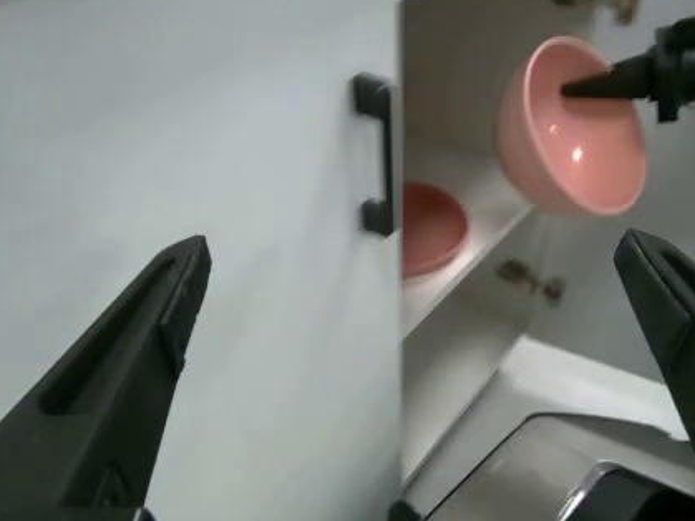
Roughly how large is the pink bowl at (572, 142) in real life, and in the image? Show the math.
Real span: about 14.8 cm
Opposite edges: (572, 38), (572, 213)
Span in pixels = 213 - 38 = 175 px
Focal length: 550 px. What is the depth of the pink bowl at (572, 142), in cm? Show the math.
Distance = focal length * real span / span in pixels = 550 * 14.8 / 175 = 46.5 cm
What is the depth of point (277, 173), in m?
0.25
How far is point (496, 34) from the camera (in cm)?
63.8
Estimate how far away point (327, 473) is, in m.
0.43
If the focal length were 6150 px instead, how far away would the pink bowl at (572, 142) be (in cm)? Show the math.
Distance = focal length * real span / span in pixels = 6150 * 14.8 / 175 = 520.1 cm
